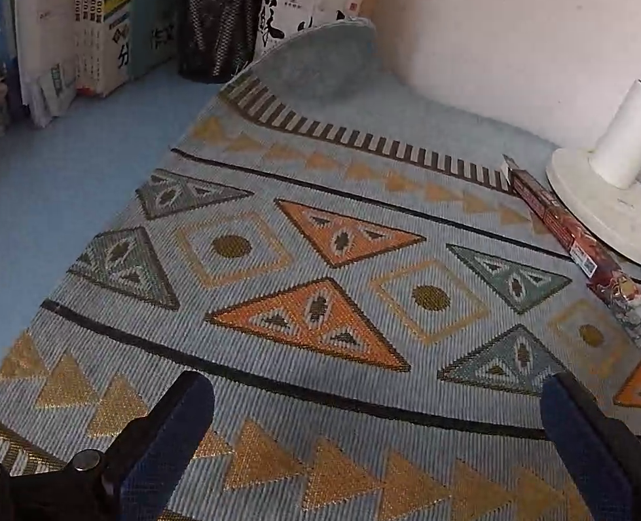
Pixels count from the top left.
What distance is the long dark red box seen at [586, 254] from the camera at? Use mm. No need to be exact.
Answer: 210
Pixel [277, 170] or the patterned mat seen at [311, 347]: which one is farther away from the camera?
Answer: pixel [277, 170]
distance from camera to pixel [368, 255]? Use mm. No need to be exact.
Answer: 202
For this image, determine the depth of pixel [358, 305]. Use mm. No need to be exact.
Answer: 178
